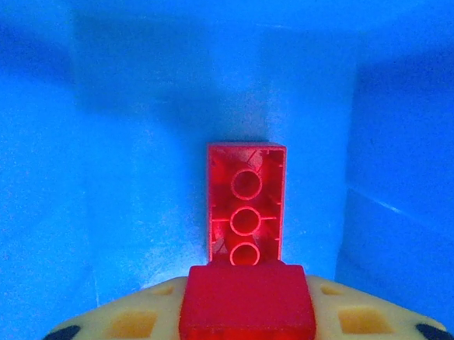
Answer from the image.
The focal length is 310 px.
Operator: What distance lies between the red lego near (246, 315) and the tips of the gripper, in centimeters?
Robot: 2.2 cm
